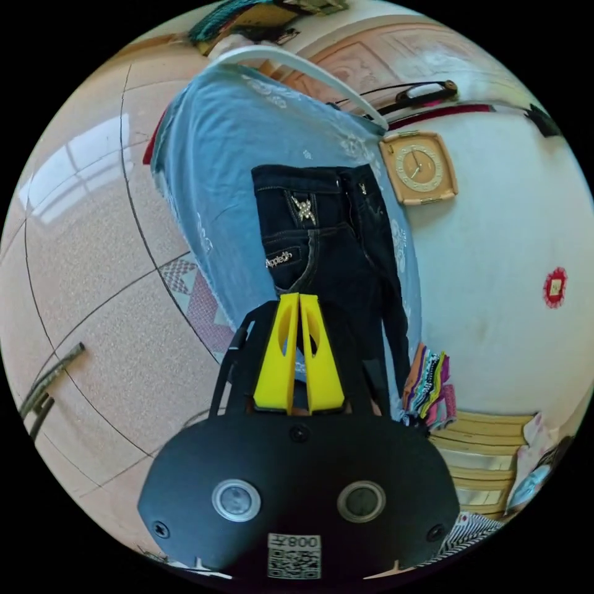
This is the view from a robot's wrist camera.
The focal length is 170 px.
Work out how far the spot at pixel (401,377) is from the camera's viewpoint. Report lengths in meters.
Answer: 0.782 m
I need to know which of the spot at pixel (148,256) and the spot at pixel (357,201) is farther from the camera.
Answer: the spot at pixel (148,256)
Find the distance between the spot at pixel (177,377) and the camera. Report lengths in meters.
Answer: 0.579 m
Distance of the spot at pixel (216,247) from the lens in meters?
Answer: 0.263 m
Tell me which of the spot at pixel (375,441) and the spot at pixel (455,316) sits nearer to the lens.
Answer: the spot at pixel (375,441)
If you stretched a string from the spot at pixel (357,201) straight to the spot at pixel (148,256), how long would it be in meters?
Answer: 0.729 m
